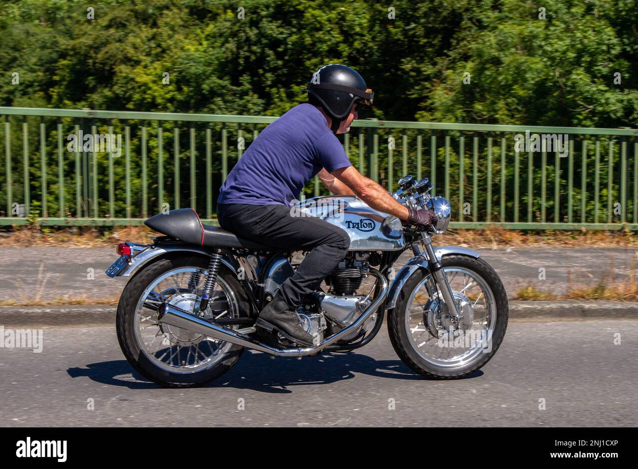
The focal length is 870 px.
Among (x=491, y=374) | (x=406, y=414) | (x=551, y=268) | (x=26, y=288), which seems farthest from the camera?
(x=551, y=268)

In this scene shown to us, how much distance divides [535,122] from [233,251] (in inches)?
304

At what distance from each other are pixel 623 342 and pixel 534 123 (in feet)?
19.0

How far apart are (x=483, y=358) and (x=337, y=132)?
1753 millimetres

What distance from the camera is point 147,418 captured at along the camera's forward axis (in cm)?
480

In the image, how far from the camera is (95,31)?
14366mm

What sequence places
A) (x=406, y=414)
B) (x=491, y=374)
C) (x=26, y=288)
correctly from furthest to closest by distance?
1. (x=26, y=288)
2. (x=491, y=374)
3. (x=406, y=414)

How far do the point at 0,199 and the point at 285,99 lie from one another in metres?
4.37

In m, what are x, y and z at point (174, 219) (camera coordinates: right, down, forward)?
(-0.87, -0.09, 5.22)

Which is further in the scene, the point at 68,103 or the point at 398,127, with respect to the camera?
the point at 68,103

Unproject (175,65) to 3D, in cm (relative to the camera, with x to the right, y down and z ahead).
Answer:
(-218, -258, 1320)

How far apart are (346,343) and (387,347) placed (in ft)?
4.07

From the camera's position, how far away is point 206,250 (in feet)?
17.4

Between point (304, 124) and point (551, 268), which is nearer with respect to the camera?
point (304, 124)

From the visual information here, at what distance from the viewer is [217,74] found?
1283 centimetres

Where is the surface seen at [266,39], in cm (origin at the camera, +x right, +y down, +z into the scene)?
(-79, -291, 1293)

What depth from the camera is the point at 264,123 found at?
33.7 ft

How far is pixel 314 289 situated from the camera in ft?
17.1

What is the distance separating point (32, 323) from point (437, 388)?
131 inches

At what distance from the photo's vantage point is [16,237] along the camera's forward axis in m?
10.0

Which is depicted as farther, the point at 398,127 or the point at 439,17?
the point at 439,17

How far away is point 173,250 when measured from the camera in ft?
17.1

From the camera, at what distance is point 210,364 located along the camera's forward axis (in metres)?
5.38
